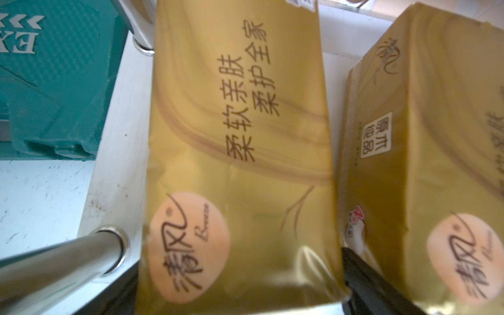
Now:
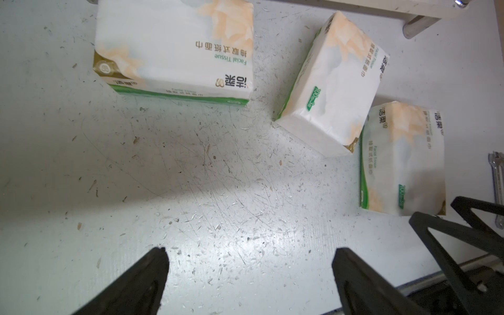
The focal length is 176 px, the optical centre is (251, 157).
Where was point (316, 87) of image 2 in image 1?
out of view
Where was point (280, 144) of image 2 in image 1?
out of view
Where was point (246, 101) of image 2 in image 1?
out of view
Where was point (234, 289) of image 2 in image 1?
out of view
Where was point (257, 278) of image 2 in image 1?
out of view
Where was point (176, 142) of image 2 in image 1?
out of view
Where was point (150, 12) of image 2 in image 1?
out of view
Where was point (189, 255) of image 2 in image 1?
out of view
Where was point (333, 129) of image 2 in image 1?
out of view
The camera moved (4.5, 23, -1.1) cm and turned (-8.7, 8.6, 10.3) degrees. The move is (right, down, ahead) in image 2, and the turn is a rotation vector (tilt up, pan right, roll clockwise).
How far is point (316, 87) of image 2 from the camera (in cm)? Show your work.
In image 1: out of view, so can't triangulate
Depth by eye ≈ 18.6 cm
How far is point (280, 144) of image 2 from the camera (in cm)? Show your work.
In image 1: out of view, so can't triangulate
Depth by eye ≈ 23.2 cm
